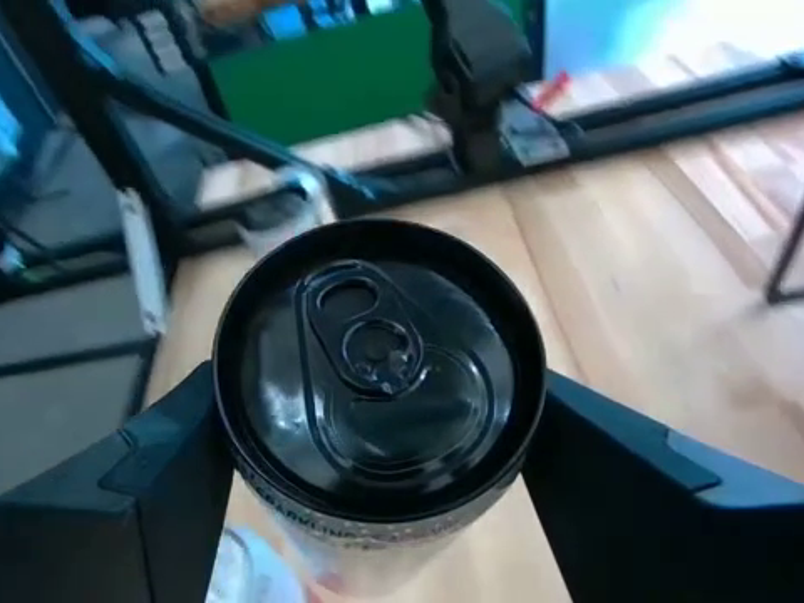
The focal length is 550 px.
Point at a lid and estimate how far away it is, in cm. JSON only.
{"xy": [377, 369], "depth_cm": 8.5}
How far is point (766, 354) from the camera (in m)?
0.381
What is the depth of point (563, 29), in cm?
205.2
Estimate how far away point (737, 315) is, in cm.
40.7
